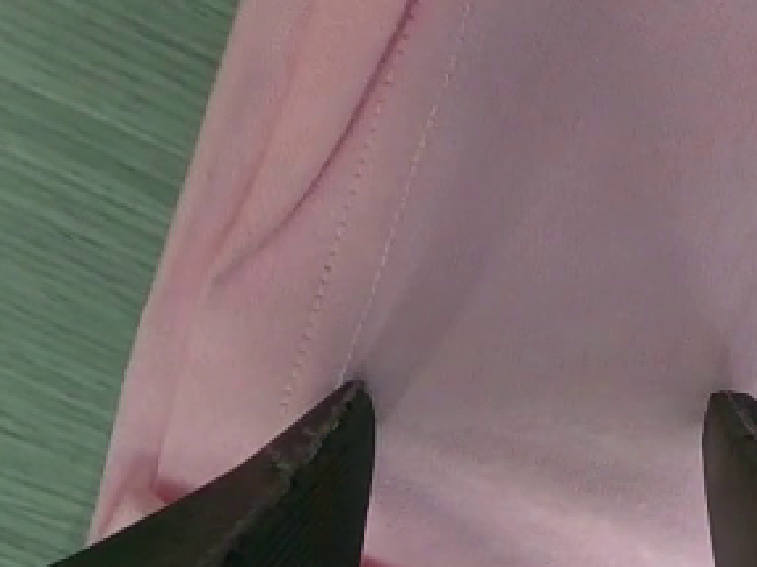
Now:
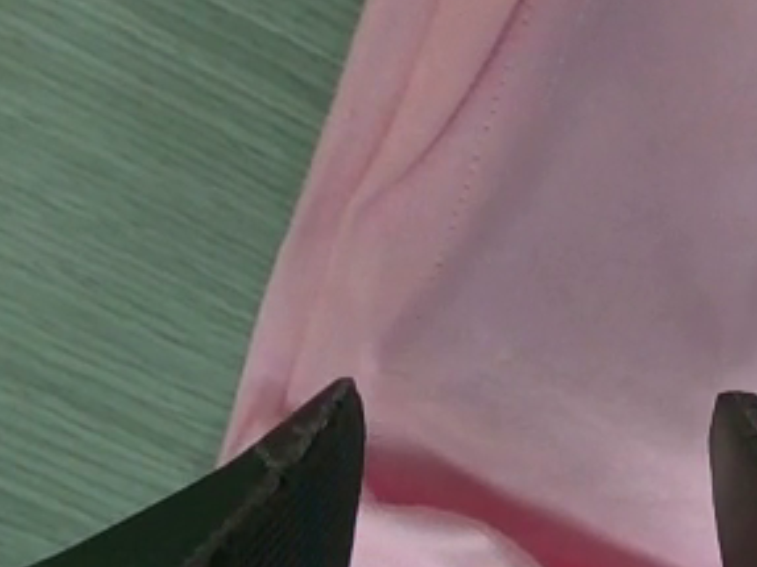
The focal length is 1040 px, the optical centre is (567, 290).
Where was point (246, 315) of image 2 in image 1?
[89, 406]
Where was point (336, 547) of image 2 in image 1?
on the gripper
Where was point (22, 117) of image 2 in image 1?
out of view
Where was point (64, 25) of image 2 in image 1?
out of view
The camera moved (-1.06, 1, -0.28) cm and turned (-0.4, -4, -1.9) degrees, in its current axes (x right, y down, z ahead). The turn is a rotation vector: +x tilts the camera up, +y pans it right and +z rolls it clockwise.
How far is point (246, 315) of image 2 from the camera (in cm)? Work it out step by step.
Match in image 1: (89, 406)
Lens distortion: small
Corrected for the turn = (89, 406) rotated by (0.4, 4, 1.9) degrees = (171, 381)
Disparity in x = 171 − 246 = -75 px
Pixels from centre = 171 − 567 = -396 px
Depth = (focal length × move right − pixels from centre × move ahead) / disparity = (1040 × (-1.06) − (-396) × (-0.28)) / (-75) = (-1102.4 − 110.88) / (-75) = -1213.28 / (-75) = 16.2 cm
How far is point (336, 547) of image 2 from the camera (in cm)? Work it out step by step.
Match in image 1: it moves with the camera, so can't triangulate
Estimated depth ≈ 13.2 cm
